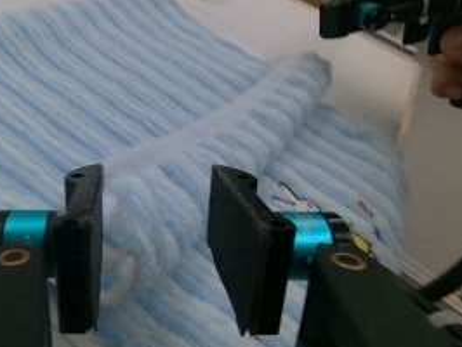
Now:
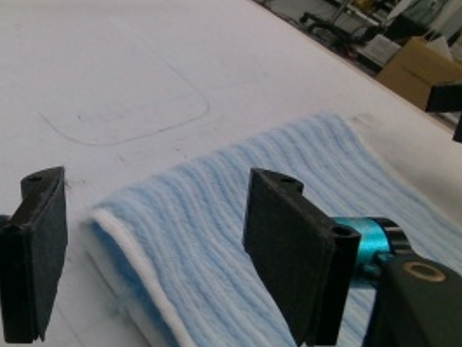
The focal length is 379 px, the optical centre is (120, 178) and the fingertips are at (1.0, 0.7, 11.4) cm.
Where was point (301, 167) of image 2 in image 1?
[108, 25]
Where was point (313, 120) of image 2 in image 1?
out of view
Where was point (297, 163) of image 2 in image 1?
[103, 23]
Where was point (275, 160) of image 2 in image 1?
[75, 21]
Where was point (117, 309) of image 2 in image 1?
out of view
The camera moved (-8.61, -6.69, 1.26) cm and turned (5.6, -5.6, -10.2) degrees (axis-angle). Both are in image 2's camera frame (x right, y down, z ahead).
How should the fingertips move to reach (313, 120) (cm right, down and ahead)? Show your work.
In image 1: out of view, so can't triangulate
Estimated depth ≈ 29.3 cm
Right of the camera ≈ 15.1 cm
Down from the camera ≈ -4.5 cm
From the fingertips = (right, down, depth) − fingertips = (15.1, -4.5, 29.3) − (1.0, 0.7, 11.4) = (14.1, -5.2, 17.9) cm
Would closing now pinch that exact spot? no
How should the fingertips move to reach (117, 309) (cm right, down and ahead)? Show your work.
In image 1: out of view, so can't triangulate
Estimated depth ≈ 15.1 cm
Right of the camera = (x − centre x) × depth / focal length = (117 − 120) × 15.1 / 379 = -0.1 cm
Down from the camera = (y − centre y) × depth / focal length = (309 − 178) × 15.1 / 379 = 5.2 cm
From the fingertips = (right, down, depth) − fingertips = (-0.1, 5.2, 15.1) − (1.0, 0.7, 11.4) = (-1.1, 4.5, 3.7) cm
Would closing now pinch that exact spot? no
